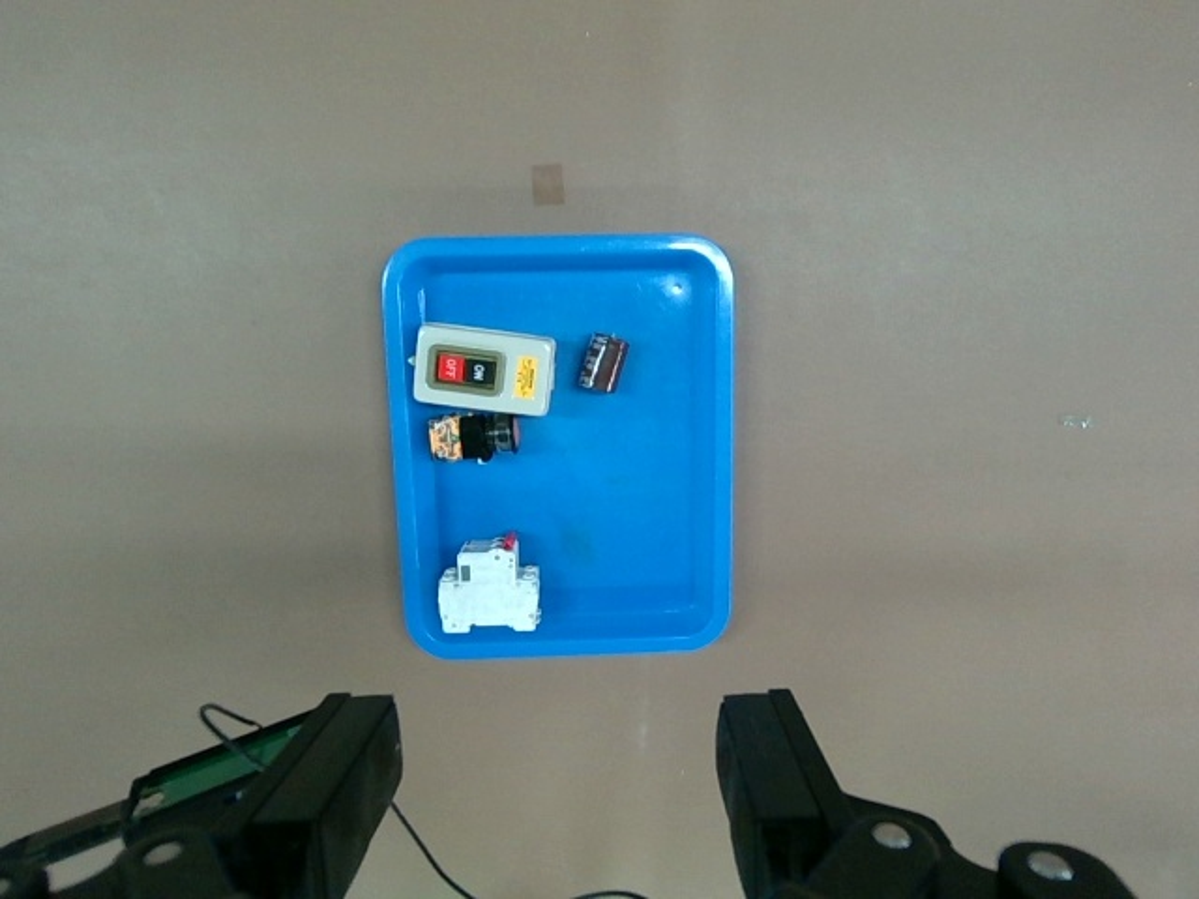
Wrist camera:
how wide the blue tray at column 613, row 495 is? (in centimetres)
26.1 centimetres
